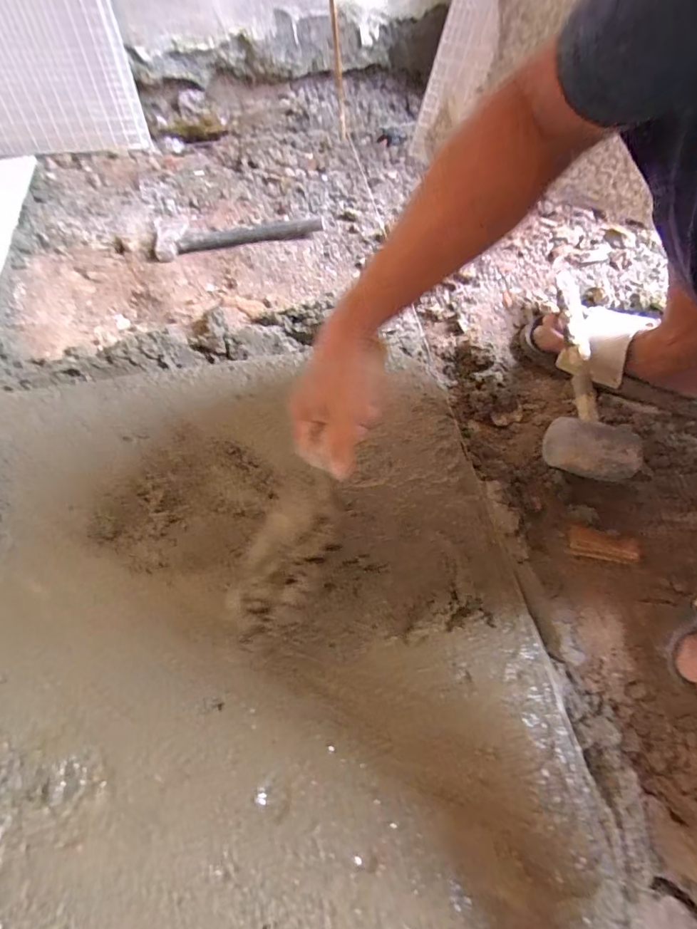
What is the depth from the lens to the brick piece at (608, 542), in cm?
47.8
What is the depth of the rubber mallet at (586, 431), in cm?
56.6
